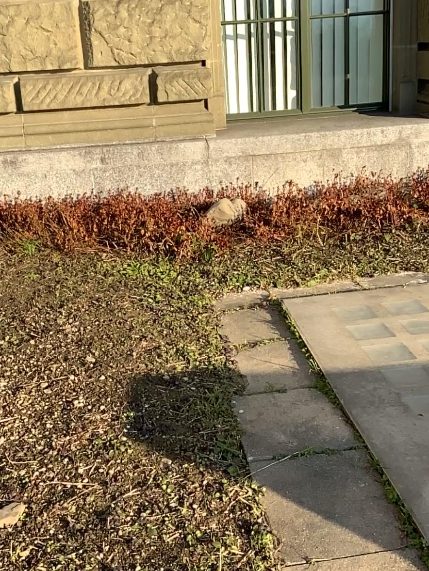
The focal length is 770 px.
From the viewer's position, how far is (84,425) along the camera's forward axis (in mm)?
2827

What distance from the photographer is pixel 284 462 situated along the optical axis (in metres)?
2.57

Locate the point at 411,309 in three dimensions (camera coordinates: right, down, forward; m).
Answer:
(0.94, 0.11, 3.72)

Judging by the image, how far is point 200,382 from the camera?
10.4 feet

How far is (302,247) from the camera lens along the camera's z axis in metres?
4.84

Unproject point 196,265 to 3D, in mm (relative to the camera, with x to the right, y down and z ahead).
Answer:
(-105, -118, 4611)

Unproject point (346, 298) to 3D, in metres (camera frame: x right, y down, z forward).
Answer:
(0.67, 0.07, 3.96)

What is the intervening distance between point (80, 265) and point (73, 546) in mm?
2675

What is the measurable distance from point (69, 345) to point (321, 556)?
176cm

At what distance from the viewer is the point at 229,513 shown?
2306 mm

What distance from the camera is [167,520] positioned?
2.27 metres

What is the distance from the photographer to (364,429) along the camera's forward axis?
8.88ft

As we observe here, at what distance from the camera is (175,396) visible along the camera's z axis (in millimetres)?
3048

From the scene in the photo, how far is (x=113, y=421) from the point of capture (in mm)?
2853
